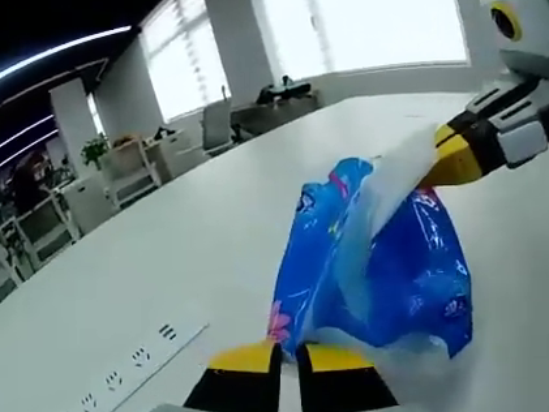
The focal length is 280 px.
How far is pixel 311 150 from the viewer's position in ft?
2.74

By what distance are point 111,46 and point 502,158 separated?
18.682 feet

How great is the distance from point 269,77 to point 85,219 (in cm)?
247.1

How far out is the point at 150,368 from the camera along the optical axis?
9.33 inches

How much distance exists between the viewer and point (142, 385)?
0.22 m

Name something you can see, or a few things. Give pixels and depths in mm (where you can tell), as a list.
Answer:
- table [145, 275]: 422 mm
- blue tissue pack [386, 269]

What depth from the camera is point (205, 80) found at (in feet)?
10.88

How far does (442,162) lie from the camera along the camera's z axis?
0.15 m

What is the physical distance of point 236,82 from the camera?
286.4 cm

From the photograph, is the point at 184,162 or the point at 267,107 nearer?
the point at 267,107

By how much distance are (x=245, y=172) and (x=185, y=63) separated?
3.44m

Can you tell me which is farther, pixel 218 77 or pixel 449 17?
pixel 218 77

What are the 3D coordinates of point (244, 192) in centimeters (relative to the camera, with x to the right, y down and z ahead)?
(-7.2, -3.2, 65.5)

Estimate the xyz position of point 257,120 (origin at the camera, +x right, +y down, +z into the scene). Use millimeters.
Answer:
(-162, -778, 2435)

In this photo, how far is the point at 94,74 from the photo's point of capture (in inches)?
176.07

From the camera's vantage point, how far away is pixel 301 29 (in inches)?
81.38

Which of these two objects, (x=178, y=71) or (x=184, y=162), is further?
(x=178, y=71)

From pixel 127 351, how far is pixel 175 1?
4340 mm
